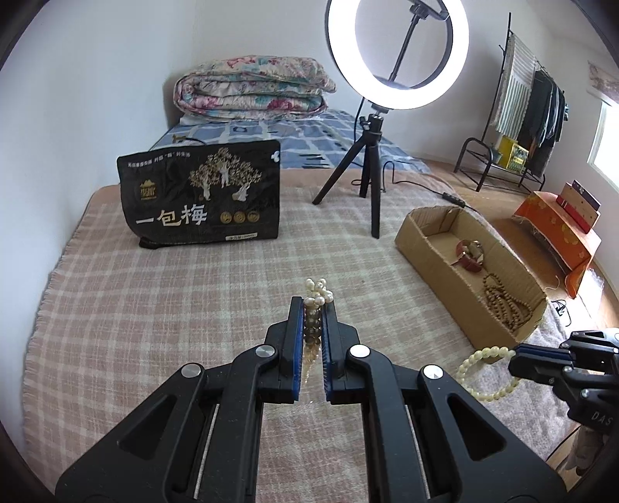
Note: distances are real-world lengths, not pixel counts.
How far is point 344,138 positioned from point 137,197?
794 mm

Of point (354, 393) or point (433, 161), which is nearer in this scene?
point (354, 393)

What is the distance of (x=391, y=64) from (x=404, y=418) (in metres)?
1.907

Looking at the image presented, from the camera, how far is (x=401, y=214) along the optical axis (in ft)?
1.519

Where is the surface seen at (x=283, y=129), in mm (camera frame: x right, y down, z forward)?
(-108, -462, 886)

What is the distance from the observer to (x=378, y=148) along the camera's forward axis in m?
0.356

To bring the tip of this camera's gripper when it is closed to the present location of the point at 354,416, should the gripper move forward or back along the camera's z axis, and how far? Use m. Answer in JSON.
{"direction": "forward", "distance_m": 0.053}

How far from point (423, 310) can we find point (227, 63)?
1108 millimetres

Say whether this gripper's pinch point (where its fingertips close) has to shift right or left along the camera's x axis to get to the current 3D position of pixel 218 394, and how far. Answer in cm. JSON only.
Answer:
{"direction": "left", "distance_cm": 3.0}

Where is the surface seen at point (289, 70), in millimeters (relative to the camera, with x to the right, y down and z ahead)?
(-90, -753, 834)

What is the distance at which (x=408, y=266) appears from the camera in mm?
349

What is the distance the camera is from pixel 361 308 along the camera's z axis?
0.285 meters

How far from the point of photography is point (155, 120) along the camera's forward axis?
0.716 metres

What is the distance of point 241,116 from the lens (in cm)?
94.7

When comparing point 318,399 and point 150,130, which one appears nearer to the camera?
point 318,399

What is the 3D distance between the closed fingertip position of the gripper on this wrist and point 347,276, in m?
0.201

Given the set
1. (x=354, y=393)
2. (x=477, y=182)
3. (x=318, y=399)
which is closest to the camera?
(x=354, y=393)

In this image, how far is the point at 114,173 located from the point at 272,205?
525 millimetres

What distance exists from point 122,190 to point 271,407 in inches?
12.93

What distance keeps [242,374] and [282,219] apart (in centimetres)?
34.8

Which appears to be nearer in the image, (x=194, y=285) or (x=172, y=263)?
(x=194, y=285)

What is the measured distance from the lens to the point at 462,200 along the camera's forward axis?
545mm

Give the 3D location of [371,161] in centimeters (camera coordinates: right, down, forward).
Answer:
(10.1, -13.3, 36.4)

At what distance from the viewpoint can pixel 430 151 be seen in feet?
6.067

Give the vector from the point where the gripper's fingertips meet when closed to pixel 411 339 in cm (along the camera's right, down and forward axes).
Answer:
(12.3, 8.1, 12.3)

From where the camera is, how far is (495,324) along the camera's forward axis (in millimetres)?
205

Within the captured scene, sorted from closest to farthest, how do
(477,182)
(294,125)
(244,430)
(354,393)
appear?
(244,430)
(354,393)
(294,125)
(477,182)
